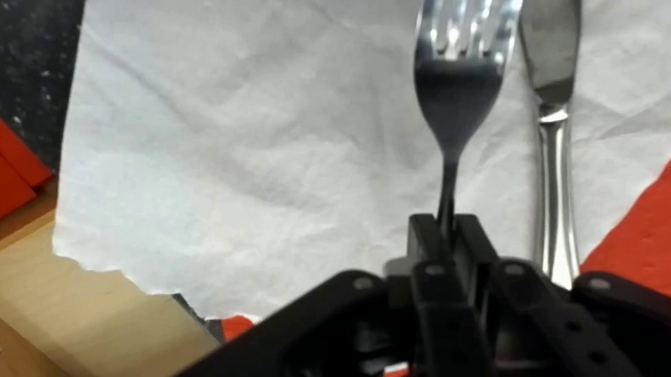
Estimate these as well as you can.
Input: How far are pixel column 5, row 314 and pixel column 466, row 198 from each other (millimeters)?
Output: 417 mm
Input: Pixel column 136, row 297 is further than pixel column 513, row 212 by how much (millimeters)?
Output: 232 mm
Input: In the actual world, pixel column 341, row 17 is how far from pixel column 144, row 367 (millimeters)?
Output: 405 mm
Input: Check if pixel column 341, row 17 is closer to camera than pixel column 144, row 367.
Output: yes
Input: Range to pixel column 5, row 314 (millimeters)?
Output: 435 mm
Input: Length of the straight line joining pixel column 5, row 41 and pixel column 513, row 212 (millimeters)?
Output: 181 mm
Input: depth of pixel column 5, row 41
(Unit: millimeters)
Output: 169 mm
